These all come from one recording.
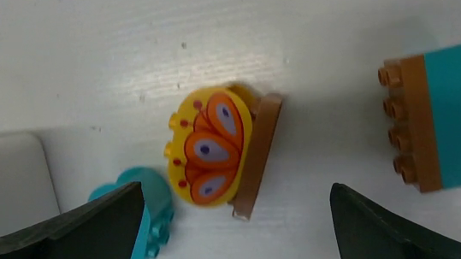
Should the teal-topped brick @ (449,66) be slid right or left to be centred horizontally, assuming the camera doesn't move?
Left
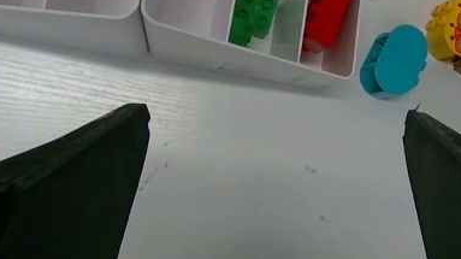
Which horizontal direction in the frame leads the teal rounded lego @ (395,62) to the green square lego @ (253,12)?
Left
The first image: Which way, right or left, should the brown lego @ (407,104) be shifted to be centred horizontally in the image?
Left
